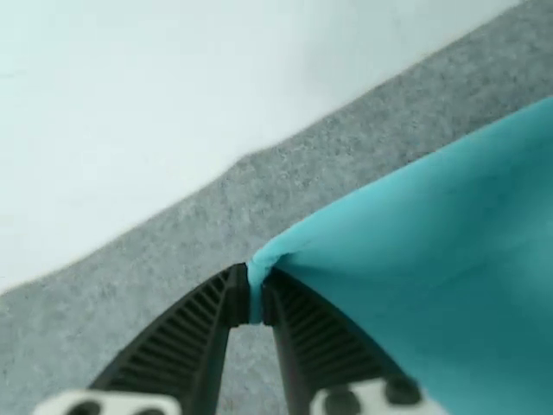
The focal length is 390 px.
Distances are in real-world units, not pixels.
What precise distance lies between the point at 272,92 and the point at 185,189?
129mm

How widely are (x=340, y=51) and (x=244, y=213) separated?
0.522 ft

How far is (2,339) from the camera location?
43.7cm

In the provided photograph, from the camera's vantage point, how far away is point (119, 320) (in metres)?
0.362

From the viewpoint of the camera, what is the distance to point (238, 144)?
0.377 m

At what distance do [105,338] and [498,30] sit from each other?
0.419m

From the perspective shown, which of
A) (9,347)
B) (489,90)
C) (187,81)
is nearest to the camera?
(489,90)

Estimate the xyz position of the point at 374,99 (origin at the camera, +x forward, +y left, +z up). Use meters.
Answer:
(0.327, -0.083, 0.091)

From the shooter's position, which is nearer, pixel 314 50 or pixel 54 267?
pixel 314 50

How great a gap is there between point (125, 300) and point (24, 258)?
0.170 meters

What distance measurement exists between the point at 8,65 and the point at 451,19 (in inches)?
13.03

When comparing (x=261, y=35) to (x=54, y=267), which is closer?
(x=261, y=35)

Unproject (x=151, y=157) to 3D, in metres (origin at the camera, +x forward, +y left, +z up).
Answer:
(0.373, 0.118, 0.048)

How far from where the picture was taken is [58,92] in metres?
0.295

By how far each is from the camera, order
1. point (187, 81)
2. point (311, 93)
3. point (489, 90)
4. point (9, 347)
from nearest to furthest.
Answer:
point (489, 90)
point (187, 81)
point (311, 93)
point (9, 347)

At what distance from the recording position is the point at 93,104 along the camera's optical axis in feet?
1.020

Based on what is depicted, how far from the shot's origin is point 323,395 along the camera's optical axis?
0.254 ft

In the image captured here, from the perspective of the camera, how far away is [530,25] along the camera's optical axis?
286 millimetres

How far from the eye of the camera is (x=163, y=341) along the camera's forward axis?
9.3 cm

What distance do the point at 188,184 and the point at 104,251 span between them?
0.386 feet

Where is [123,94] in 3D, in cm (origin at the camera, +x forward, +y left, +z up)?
(31.1, 12.1, 9.0)

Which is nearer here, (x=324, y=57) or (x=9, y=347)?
(x=324, y=57)

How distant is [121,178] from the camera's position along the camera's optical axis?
0.386m
